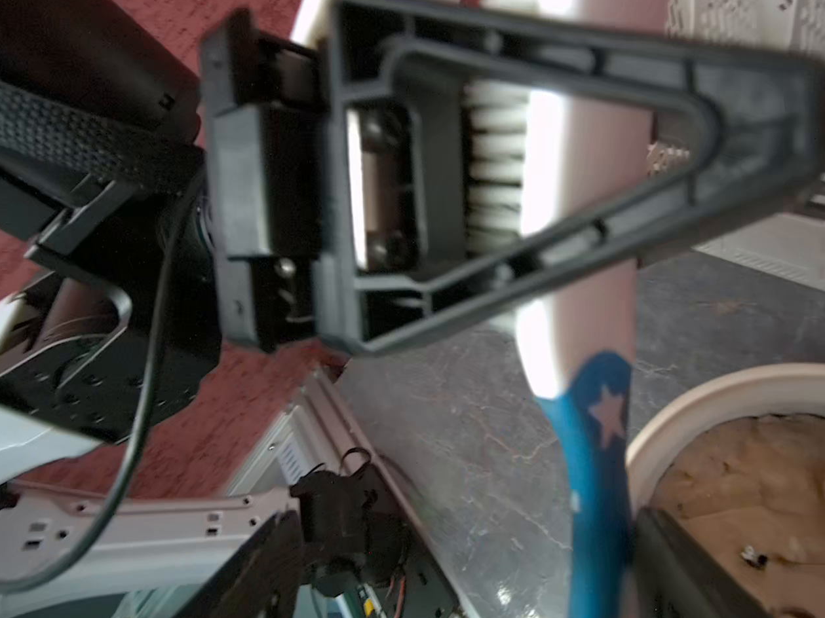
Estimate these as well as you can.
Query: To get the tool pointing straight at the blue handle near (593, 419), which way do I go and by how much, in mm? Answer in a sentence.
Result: That's 26 mm to the right and 27 mm up.
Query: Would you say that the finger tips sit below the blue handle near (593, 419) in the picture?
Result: Yes.
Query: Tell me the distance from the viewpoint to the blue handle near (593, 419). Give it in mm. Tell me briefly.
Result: Looks like 88 mm.
